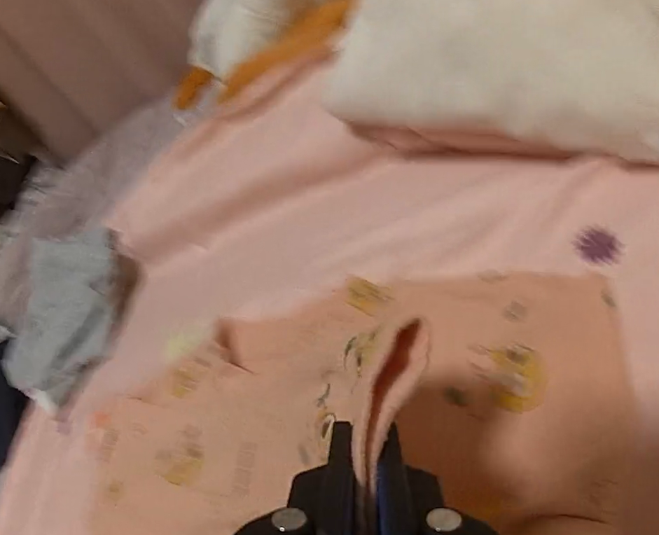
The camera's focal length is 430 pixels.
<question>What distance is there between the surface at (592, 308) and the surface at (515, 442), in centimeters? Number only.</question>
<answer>7.5</answer>
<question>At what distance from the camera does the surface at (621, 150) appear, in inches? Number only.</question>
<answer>8.1</answer>
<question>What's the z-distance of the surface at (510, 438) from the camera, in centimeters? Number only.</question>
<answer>15.9</answer>
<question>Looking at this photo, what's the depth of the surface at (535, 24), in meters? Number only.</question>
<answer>0.208</answer>
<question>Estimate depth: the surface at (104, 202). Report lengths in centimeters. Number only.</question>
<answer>89.9</answer>
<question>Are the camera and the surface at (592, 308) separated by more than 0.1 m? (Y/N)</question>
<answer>Y</answer>
